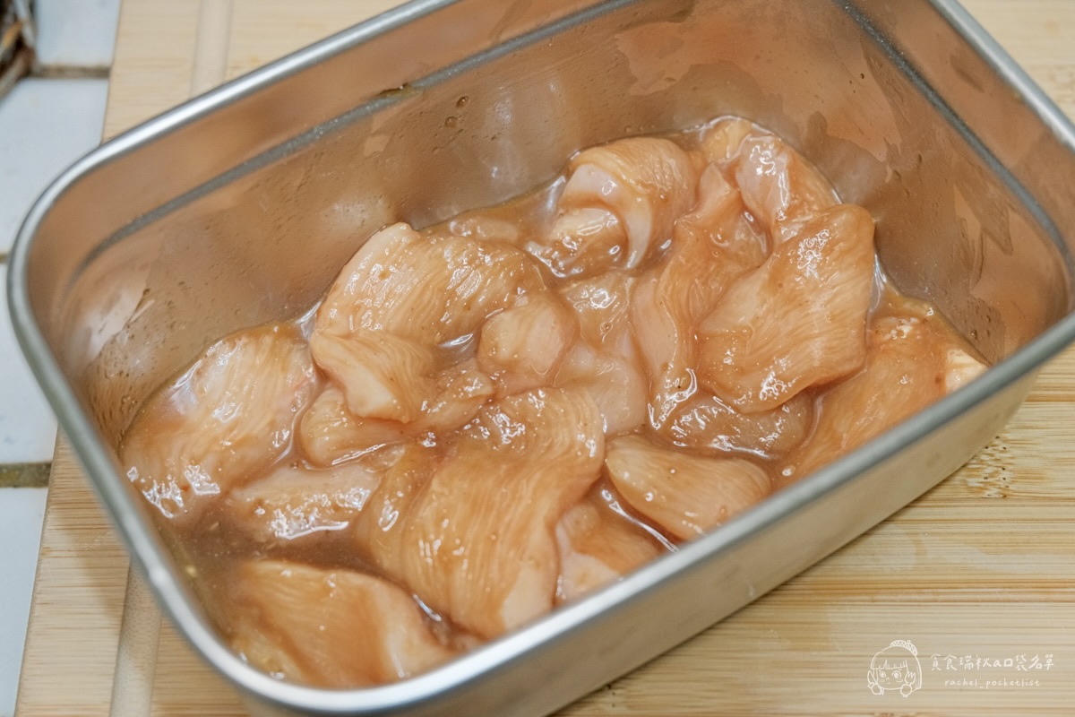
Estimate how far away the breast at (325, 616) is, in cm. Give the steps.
Opposite edges: (226, 617), (450, 649)
Physical size ≈ 4.9 cm
Apparent size = √((450 - 226)² + (649 - 617)²) = 226 px
Focal length ≈ 1730 px
Depth = focal length · physical size / apparent size = 1730 · 4.9 / 226 = 37.5 cm
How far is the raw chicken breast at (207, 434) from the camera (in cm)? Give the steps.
Opposite edges: (140, 493), (307, 343)
Physical size ≈ 5.1 cm
Apparent size = √((307 - 140)² + (493 - 343)²) = 224 px
Depth = focal length · physical size / apparent size = 1730 · 5.1 / 224 = 39.4 cm
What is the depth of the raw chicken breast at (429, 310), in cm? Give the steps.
Opposite edges: (511, 246), (348, 410)
Physical size ≈ 5.4 cm
Apparent size = √((511 - 348)² + (410 - 246)²) = 231 px
Depth = focal length · physical size / apparent size = 1730 · 5.4 / 231 = 40.4 cm
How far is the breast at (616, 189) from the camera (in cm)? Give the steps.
Opposite edges: (664, 138), (562, 275)
Physical size ≈ 4.2 cm
Apparent size = √((664 - 562)² + (275 - 138)²) = 171 px
Depth = focal length · physical size / apparent size = 1730 · 4.2 / 171 = 42.5 cm
